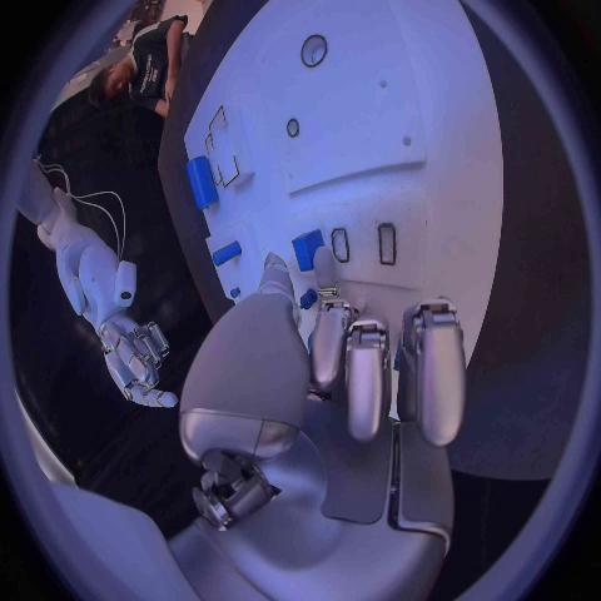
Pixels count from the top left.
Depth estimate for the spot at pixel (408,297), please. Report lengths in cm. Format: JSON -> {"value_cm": 12.1}
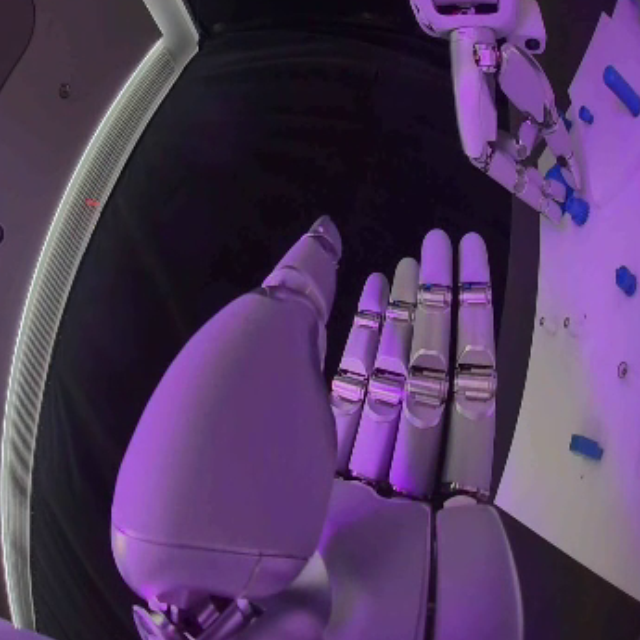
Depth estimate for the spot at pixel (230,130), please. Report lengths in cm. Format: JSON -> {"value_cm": 78.3}
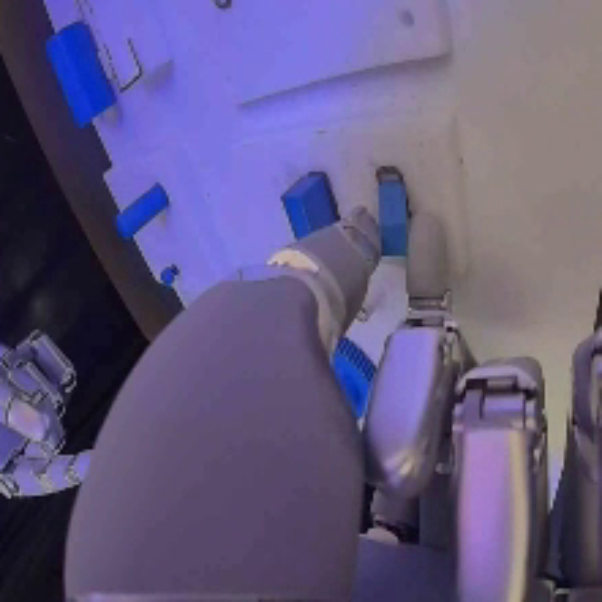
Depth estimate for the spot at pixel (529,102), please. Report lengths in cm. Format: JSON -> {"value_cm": 9.3}
